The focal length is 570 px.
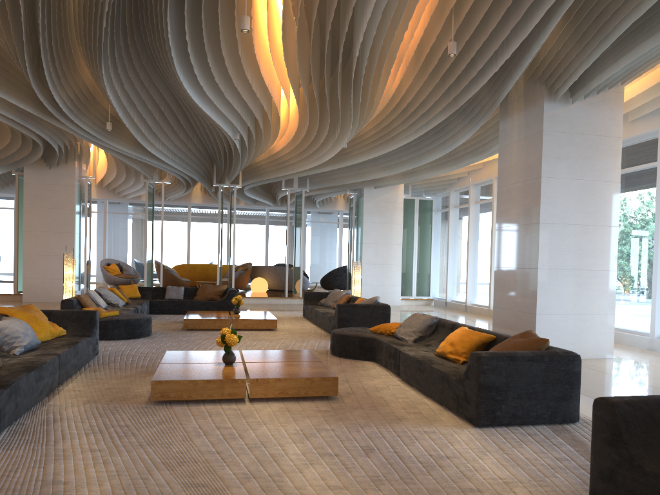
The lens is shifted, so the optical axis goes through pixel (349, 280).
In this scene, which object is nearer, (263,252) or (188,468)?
(188,468)

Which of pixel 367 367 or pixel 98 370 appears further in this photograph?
pixel 367 367

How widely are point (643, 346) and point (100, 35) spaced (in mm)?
9177

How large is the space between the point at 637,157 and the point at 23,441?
9759 millimetres

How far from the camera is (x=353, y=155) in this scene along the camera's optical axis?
12792mm

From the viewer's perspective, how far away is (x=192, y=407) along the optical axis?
15.7ft

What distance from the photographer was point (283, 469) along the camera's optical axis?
3400mm

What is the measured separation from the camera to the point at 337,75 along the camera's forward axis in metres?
10.7

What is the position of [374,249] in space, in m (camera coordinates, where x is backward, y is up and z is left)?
(-17.21, 0.93, -0.75)

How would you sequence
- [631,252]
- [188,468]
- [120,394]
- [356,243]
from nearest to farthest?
[188,468] < [120,394] < [631,252] < [356,243]

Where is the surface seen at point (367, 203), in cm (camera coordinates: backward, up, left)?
(-1711, 229, -52)

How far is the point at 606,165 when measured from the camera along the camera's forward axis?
26.2ft

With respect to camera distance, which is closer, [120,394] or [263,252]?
[120,394]

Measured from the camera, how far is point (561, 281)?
7900 mm

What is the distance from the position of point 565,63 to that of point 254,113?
5.14 meters

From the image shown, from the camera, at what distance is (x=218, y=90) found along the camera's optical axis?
875 cm

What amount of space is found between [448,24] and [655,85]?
3.85m

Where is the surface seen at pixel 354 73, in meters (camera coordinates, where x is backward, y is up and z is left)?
(-10.31, 3.73, -0.09)

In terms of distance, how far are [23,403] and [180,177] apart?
41.7ft

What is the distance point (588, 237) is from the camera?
7.98m

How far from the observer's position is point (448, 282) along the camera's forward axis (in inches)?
669

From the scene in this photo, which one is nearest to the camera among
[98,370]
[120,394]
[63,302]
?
[120,394]

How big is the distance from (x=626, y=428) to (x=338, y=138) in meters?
9.54
